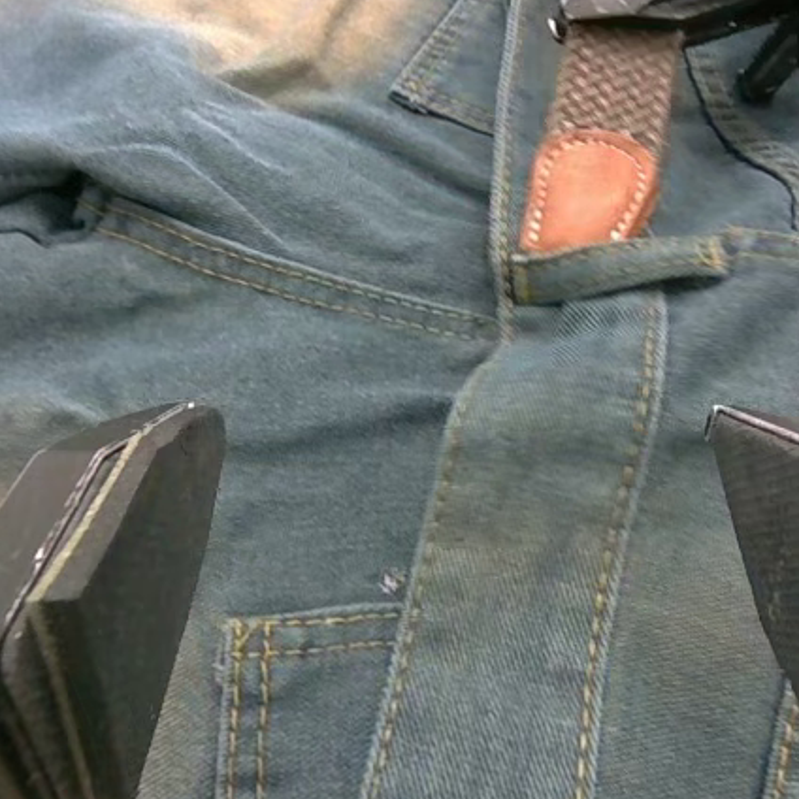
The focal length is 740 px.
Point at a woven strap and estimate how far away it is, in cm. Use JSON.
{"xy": [594, 179], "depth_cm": 20.0}
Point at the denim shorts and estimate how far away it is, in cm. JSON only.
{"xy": [206, 176], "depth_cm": 20.7}
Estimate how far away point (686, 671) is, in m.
0.16
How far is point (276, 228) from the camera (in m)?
0.21
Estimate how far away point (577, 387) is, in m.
0.18
